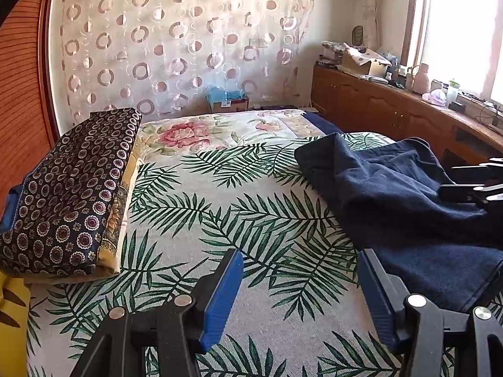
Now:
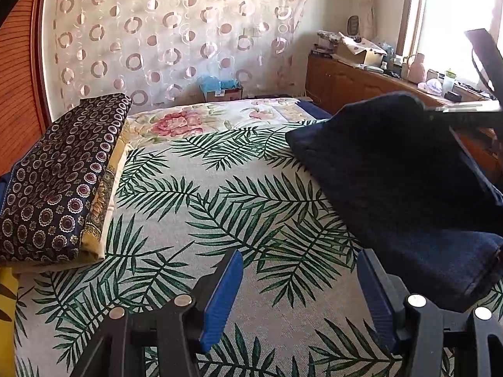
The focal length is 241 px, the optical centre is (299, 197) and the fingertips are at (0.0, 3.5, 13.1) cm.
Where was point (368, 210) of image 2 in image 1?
[373, 226]
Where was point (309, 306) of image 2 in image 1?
[318, 320]
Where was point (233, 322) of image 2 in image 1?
[246, 334]
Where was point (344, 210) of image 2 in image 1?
[351, 228]
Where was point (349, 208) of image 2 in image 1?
[355, 226]
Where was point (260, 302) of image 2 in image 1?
[272, 316]
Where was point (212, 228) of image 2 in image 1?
[225, 245]
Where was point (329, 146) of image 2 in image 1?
[335, 165]
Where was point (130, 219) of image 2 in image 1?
[144, 234]
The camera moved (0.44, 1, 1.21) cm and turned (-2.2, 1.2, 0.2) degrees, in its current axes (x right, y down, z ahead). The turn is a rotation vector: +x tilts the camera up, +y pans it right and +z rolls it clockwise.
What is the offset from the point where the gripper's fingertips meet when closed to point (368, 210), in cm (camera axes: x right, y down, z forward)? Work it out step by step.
In image 1: (373, 226)
Lens distortion: small
Corrected for the turn = (373, 226) rotated by (2.2, -1.2, -0.2) degrees = (367, 216)
Shift in y = 216 - 210 = 6 px, too small to triangulate
Estimated depth ≈ 24.7 cm
Right of the camera = (x - centre x) · depth / focal length = (368 - 299) · 24.7 / 241 = 7.1 cm
Down from the camera = (y - centre y) · depth / focal length = (210 - 197) · 24.7 / 241 = 1.3 cm
From the fingertips = (right, down, depth) - fingertips = (7.1, 1.3, 24.7) - (0.0, 3.5, 13.1) = (7.1, -2.2, 11.6) cm
Between the fingers? no
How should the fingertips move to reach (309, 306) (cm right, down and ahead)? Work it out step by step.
In image 1: (318, 320)
Lens distortion: too large to triangulate
Estimated depth ≈ 17.3 cm
Right of the camera ≈ 0.7 cm
Down from the camera ≈ 8.5 cm
From the fingertips = (right, down, depth) - fingertips = (0.7, 8.5, 17.3) - (0.0, 3.5, 13.1) = (0.7, 5.0, 4.2) cm
Between the fingers? no
